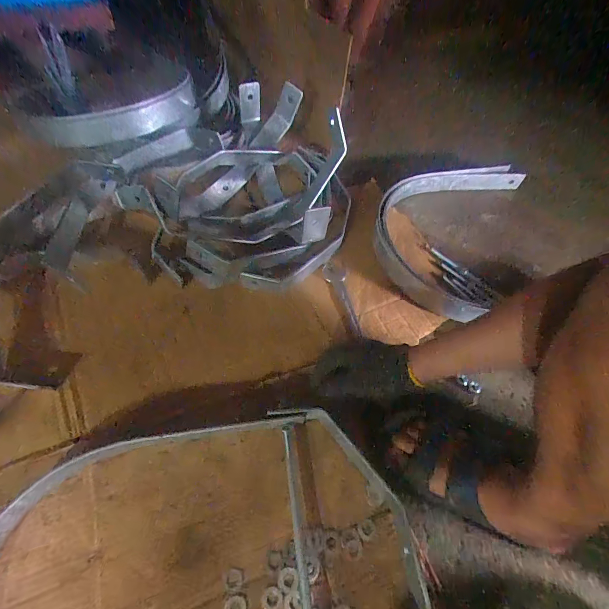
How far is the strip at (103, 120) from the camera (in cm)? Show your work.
Edge pixels: (39, 137), (194, 95)
Real span ≈ 31.5 cm
Span in the image = √((194 - 39)² + (137 - 95)²) = 161 px
Focal length ≈ 360 px
Depth = focal length · real span / span in the image = 360 · 31.5 / 161 = 70.4 cm
